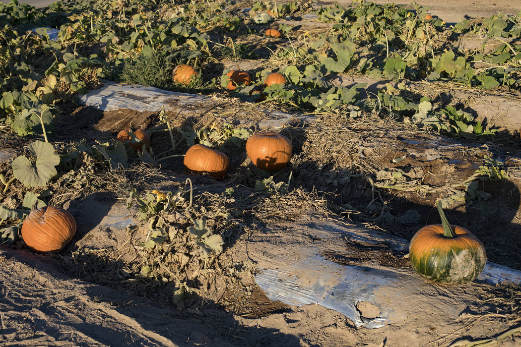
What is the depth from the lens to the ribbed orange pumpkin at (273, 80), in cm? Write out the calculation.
Edge pixels: (263, 82), (285, 77)
Actual span across the line of sight ≈ 35.1 cm
Span in pixels = √((285 - 263)² + (82 - 77)²) = 23 px
Focal length ≈ 420 px
Distance = focal length · actual span / span in pixels = 420 · 35.1 / 23 = 641.0 cm
